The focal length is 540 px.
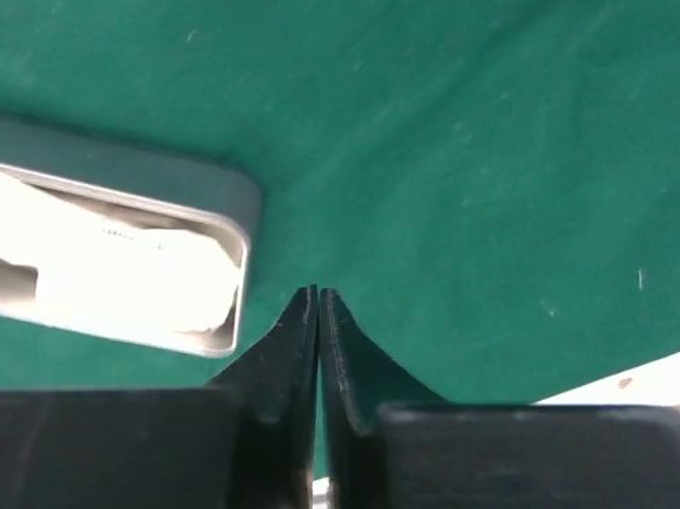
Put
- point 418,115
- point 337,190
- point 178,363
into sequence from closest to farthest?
point 418,115
point 337,190
point 178,363

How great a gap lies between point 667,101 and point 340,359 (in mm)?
145

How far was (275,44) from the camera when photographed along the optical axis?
166 millimetres

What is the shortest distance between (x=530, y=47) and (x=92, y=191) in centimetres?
15.6

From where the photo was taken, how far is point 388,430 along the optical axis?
0.036 metres

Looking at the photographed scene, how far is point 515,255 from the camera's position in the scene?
0.725ft

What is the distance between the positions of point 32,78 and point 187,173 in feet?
0.204

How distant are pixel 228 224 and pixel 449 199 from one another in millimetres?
83

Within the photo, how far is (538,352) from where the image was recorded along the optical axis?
265 millimetres

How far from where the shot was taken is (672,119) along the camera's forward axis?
174 mm

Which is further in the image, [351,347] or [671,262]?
[671,262]

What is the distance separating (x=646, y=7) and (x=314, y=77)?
99 mm

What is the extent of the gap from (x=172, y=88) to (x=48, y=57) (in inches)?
1.68

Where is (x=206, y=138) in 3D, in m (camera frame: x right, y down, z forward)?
(-0.049, -0.042, 0.193)

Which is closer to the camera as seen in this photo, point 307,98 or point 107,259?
point 307,98

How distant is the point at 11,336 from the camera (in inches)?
11.47

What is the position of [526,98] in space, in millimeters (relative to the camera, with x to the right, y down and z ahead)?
(60, -50, 173)

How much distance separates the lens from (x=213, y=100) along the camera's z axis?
18.2 centimetres

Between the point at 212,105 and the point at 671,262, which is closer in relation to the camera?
the point at 212,105

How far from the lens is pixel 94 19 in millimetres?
164

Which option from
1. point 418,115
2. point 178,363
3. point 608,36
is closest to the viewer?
point 608,36

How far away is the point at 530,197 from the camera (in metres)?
0.200

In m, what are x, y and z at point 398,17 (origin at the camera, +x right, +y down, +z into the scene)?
(0.017, -0.071, 0.158)
